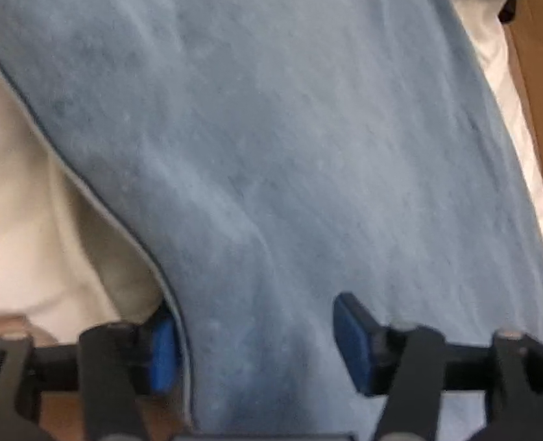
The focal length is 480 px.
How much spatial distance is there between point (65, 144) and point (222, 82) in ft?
0.21

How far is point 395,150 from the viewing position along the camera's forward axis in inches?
9.36

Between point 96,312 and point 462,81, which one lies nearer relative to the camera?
point 96,312

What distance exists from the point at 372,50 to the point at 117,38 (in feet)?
0.47

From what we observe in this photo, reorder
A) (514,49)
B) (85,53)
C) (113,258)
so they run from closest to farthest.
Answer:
(85,53)
(113,258)
(514,49)

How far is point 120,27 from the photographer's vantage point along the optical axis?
0.407 feet

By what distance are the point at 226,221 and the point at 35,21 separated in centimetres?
8.5

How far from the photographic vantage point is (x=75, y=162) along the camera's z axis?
0.12m

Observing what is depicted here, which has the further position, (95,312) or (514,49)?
(514,49)

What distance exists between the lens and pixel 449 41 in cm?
28.7

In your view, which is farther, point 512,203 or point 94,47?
point 512,203

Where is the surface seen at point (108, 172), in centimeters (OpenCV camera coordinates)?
(-4.5, -1.3, 12.6)

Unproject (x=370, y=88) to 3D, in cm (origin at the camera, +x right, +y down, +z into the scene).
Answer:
(4.8, -6.4, 22.3)

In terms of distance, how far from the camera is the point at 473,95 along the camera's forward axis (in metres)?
0.31

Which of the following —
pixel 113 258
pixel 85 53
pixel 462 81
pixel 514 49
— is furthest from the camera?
pixel 514 49

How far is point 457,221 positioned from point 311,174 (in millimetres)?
136

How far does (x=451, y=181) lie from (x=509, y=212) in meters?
0.10

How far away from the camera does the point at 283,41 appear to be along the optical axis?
0.595 ft

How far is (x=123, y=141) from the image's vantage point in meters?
0.13

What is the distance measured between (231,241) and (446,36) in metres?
0.22

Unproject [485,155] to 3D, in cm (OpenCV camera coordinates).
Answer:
(15.3, -4.4, 31.4)

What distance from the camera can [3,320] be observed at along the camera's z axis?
5.15 inches

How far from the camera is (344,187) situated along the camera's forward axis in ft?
0.68
